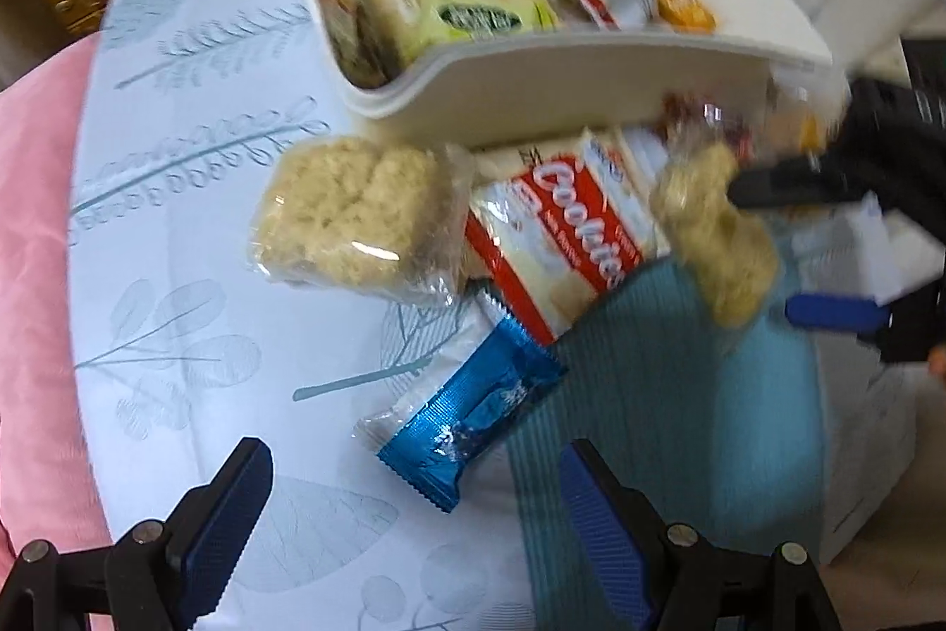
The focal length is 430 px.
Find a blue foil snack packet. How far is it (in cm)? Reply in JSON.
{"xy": [489, 370], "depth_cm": 16.8}
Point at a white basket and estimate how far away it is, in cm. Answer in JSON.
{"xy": [474, 93], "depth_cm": 13.6}
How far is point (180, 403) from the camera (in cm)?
17.9
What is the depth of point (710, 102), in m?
0.168
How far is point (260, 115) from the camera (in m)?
0.200
